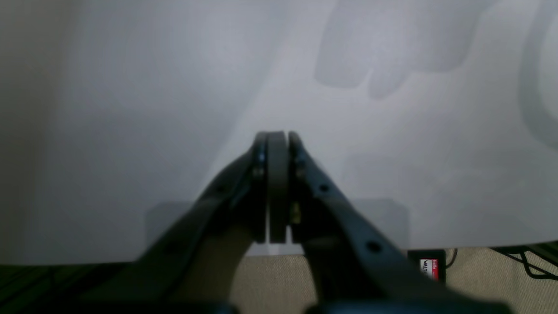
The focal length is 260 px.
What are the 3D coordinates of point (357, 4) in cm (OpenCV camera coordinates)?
(4.3, -8.5, 14.6)

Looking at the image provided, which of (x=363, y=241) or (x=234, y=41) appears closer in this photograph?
(x=363, y=241)

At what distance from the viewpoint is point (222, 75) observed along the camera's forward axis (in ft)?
0.52

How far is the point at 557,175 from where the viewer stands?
0.14 metres

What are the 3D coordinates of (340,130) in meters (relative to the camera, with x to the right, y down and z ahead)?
(0.036, -0.015, 0.155)

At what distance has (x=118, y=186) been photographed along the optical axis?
0.567 ft

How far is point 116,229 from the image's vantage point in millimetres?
177

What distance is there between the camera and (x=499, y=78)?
0.474 ft

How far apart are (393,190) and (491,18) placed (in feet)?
0.35

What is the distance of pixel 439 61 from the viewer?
14.6 centimetres

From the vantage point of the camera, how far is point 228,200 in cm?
8.1

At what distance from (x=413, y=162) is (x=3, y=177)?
28.0 cm

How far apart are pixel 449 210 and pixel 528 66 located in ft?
0.29

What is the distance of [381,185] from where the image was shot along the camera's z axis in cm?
15.6

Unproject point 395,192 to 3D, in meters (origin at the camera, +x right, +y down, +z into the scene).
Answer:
(0.069, 0.021, 0.155)

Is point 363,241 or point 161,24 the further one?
point 161,24

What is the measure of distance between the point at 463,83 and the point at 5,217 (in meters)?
0.32

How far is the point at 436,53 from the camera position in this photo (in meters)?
0.15

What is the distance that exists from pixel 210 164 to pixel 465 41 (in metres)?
0.16

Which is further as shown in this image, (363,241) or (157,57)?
(157,57)

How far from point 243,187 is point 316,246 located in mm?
31
